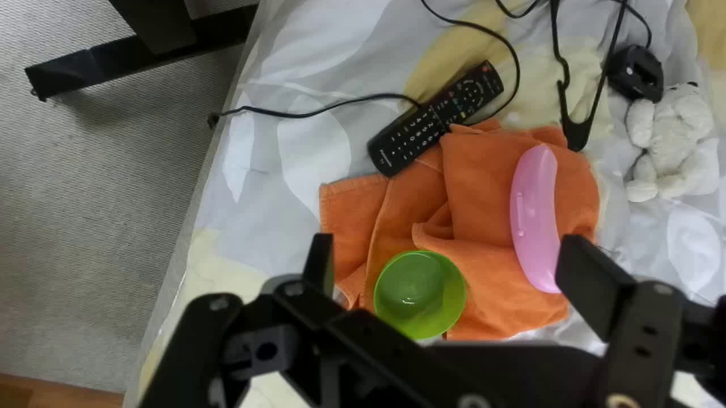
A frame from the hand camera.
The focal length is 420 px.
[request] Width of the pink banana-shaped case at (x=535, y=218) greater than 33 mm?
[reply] yes
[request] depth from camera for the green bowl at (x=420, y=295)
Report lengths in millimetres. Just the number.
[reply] 578
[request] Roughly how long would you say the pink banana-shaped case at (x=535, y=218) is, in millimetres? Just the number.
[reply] 175
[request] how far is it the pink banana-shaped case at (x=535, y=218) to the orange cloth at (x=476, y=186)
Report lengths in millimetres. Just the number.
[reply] 80
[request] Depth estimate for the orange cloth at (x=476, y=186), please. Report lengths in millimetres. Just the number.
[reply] 522
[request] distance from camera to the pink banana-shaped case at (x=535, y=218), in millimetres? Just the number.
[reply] 479
